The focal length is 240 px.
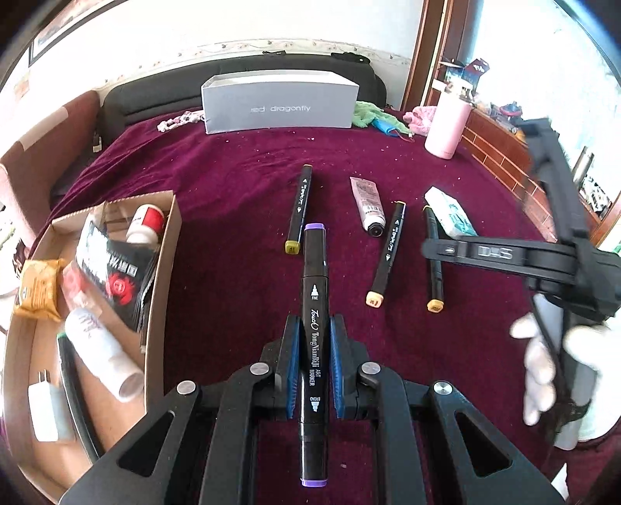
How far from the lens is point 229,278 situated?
19.2 centimetres

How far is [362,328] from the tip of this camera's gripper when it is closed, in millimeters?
61

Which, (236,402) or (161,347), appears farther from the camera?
(161,347)

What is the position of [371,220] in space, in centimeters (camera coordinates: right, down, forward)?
(5.9, -4.2, 23.0)

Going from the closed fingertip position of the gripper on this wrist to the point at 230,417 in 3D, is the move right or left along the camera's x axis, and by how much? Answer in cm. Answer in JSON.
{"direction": "left", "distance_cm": 2.3}

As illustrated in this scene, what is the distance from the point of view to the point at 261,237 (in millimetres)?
224

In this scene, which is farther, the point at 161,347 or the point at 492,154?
the point at 492,154

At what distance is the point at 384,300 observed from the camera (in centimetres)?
19.3

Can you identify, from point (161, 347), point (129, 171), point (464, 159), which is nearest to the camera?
point (161, 347)

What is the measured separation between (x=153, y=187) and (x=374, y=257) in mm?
296

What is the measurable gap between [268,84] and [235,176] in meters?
0.198

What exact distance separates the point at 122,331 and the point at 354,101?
19.38 inches

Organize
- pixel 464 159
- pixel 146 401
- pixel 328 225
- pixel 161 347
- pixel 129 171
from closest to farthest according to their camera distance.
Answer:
pixel 146 401
pixel 161 347
pixel 328 225
pixel 129 171
pixel 464 159

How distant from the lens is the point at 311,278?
0.120 m

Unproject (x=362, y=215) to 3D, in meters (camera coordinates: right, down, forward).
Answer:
(0.053, -0.049, 0.241)

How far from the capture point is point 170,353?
0.145 m

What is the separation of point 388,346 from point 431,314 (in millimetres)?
54

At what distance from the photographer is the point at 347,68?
1.099 meters

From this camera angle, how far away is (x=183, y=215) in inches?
9.20

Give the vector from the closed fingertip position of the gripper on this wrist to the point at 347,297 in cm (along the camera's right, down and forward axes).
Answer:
(2.9, -0.6, 6.1)

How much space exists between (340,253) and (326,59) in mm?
1506

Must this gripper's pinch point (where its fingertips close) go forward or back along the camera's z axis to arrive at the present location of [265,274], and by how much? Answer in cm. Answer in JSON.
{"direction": "forward", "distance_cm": 6.8}

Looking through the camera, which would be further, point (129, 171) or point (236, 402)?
point (129, 171)

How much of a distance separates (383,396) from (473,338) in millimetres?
169

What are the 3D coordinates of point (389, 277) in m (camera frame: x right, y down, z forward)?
(0.066, 0.013, 0.194)

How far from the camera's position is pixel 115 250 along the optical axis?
5.49 inches

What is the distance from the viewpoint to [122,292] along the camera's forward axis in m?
0.143
